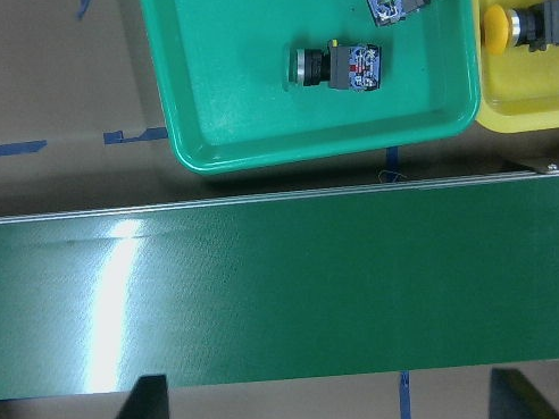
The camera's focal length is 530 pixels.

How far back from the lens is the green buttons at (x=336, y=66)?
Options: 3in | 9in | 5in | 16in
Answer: 16in
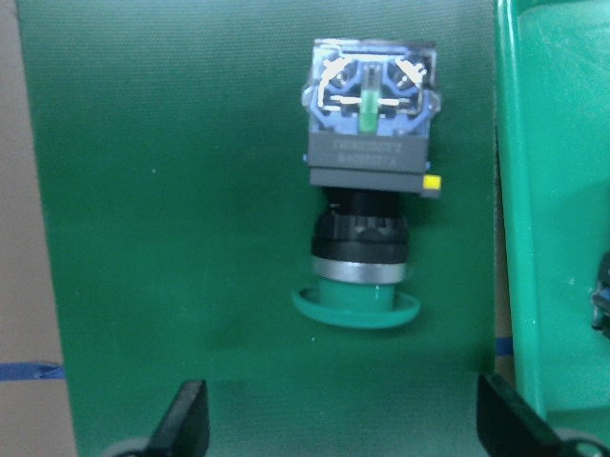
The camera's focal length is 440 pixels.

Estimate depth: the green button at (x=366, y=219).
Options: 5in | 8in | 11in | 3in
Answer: 5in
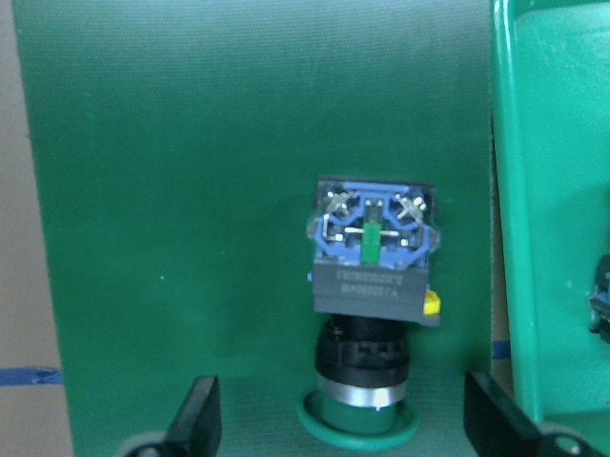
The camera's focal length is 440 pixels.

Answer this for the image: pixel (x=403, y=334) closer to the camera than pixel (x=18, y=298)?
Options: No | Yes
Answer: Yes
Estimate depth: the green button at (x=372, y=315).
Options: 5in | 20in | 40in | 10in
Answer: 5in
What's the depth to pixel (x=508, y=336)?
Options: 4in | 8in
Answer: 8in
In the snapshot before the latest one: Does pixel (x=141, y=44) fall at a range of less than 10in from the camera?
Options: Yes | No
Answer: Yes
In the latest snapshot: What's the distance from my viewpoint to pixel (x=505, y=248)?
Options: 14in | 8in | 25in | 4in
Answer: 8in
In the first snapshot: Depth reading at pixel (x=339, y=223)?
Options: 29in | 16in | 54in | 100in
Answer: 16in
